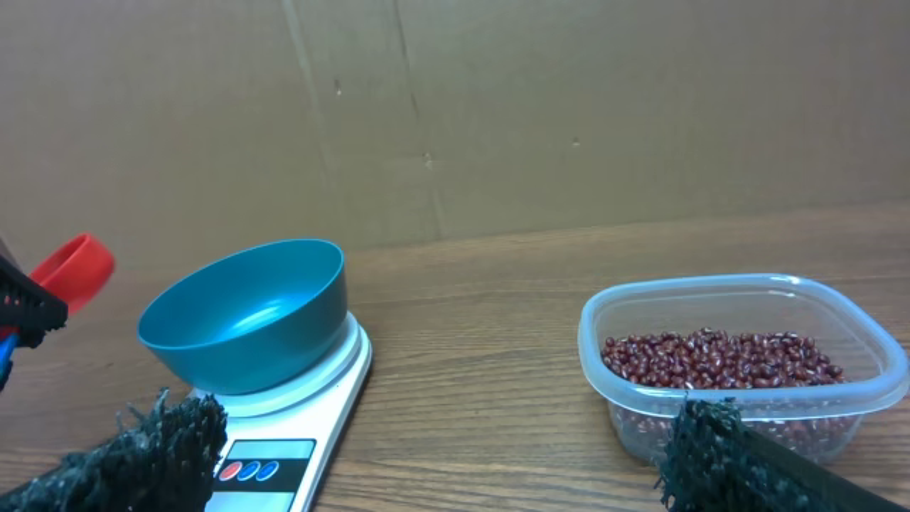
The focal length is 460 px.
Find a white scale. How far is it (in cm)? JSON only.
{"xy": [289, 418], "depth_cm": 34.4}
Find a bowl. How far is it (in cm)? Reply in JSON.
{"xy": [238, 340], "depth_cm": 31.1}
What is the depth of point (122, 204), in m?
0.730
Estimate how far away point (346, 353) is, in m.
0.381
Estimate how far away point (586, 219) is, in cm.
60.6
